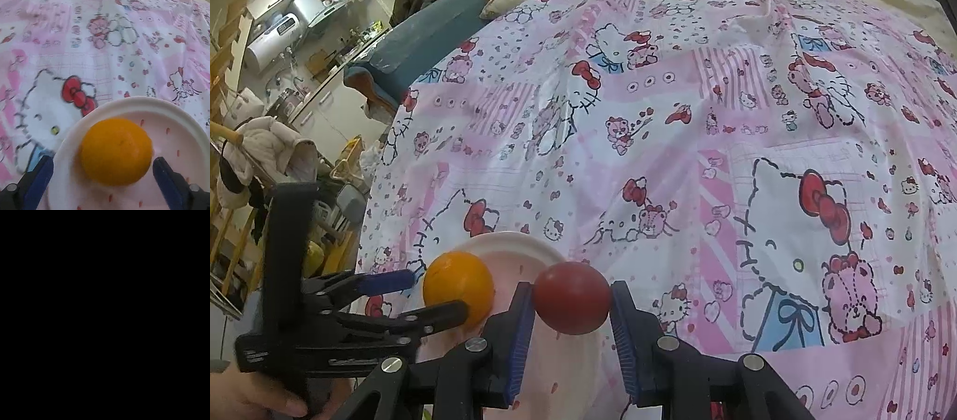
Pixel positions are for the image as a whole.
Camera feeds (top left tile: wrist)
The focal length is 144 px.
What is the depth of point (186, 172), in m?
0.155
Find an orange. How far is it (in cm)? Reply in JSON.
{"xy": [116, 151], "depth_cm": 11.0}
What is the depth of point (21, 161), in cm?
12.6
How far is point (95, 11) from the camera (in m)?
0.218
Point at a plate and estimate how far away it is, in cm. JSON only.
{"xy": [190, 119], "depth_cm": 15.6}
